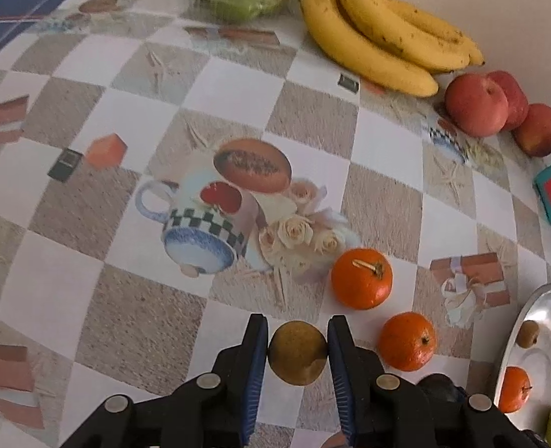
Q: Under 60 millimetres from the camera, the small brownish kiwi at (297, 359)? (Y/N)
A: N
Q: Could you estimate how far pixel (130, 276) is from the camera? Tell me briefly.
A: 160 millimetres from the camera.
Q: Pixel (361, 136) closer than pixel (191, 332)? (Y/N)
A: N
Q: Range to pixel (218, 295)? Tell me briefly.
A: Close to 168 millimetres.
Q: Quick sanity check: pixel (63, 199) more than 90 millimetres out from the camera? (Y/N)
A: Y
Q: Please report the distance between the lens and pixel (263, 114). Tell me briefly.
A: 220 millimetres or so.
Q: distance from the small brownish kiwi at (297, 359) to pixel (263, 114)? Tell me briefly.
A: Best guess: 175 millimetres.
